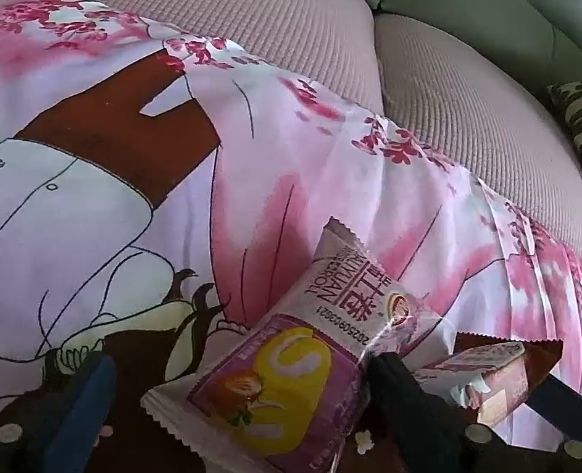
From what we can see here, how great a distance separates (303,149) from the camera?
0.20 meters

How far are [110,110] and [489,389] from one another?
20.5cm

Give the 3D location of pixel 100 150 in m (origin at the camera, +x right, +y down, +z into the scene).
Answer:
(-0.080, -0.038, 0.146)

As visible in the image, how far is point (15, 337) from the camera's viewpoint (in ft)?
0.31

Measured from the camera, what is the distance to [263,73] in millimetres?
241

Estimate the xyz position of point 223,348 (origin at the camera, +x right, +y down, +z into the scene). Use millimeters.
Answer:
(-23, 39, 128)

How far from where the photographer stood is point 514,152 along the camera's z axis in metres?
0.39

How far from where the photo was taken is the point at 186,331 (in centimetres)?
12.4

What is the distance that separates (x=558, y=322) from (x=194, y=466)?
271 mm

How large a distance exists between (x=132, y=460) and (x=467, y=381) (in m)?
0.12

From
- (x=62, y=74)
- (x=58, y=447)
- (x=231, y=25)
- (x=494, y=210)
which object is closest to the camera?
(x=58, y=447)

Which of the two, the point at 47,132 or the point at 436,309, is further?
the point at 436,309

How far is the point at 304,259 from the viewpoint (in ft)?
0.53

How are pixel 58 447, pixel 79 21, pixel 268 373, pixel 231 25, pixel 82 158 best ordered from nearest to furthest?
pixel 58 447 → pixel 268 373 → pixel 82 158 → pixel 79 21 → pixel 231 25

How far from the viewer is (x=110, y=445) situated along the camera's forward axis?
9.5cm

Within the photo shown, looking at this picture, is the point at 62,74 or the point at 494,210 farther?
the point at 494,210

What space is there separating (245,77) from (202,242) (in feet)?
0.44

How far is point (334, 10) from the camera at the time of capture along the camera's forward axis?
468 millimetres

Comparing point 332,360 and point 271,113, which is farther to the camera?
point 271,113

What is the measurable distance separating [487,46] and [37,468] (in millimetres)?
936

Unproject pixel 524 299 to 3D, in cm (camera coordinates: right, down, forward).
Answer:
(16.5, 4.1, 22.6)

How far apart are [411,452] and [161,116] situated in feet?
0.57

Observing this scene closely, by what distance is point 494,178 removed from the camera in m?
0.34
